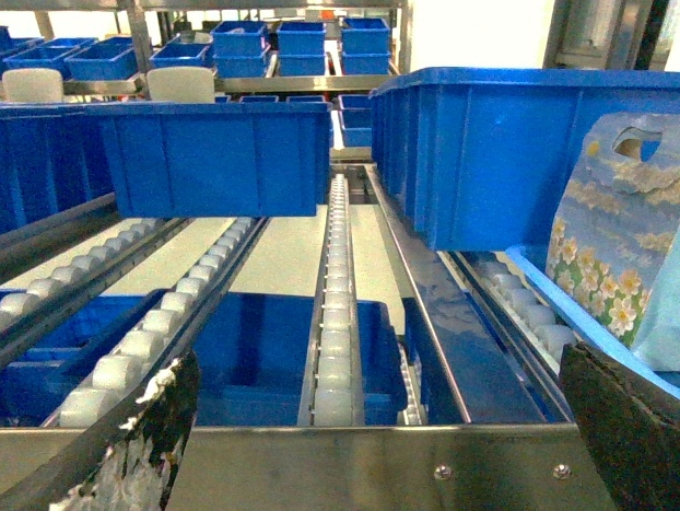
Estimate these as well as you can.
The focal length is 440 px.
Prompt: Quick one: depth of the point at column 261, row 463?
Response: Its depth is about 0.206 m.

Prompt: Depth estimate for the point at column 631, row 122, please.
Response: Looks like 0.320 m.

Prompt: In terms of distance to the camera, which is greater: the point at column 75, row 169 or the point at column 150, row 316?
Response: The farther one is the point at column 75, row 169.

Prompt: Which is further off, the point at column 418, row 71 or the point at column 631, row 263?
Response: The point at column 418, row 71 is farther.

Prompt: From this vantage point, how far off is the flower gift bag at column 617, row 242?
Response: Estimated at 0.326 m.

